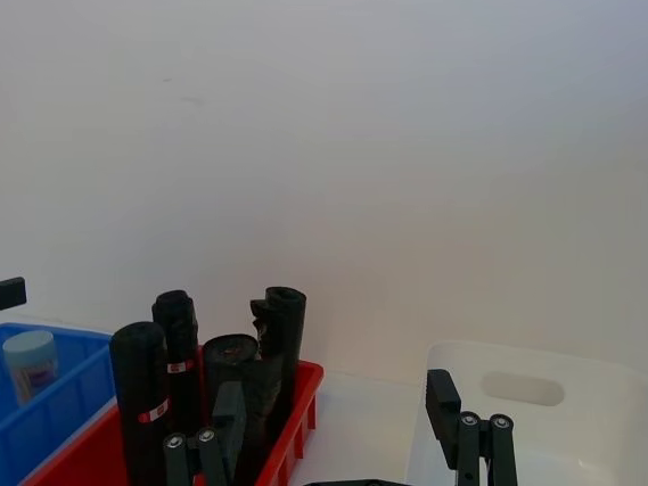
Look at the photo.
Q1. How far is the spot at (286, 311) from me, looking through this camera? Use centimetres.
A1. 44.1

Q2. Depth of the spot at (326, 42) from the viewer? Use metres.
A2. 0.495

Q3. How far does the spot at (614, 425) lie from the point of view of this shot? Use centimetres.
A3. 42.3

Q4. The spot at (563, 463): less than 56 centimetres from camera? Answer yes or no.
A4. yes

